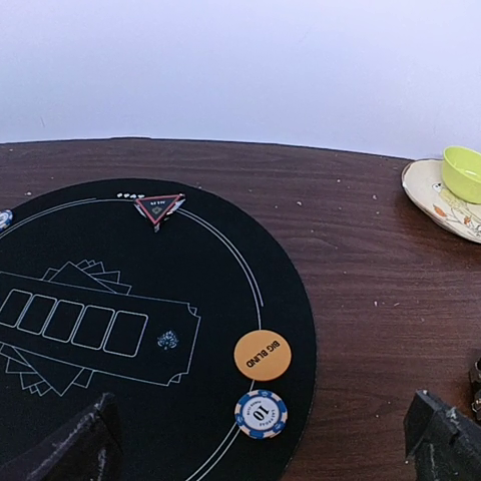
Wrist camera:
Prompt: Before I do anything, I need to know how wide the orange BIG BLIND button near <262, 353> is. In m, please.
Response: It's about 0.048 m across.

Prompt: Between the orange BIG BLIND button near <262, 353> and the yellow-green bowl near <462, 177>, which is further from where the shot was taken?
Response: That's the yellow-green bowl.

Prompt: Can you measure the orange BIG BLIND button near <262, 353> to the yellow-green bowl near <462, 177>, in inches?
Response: I get 14.3 in.

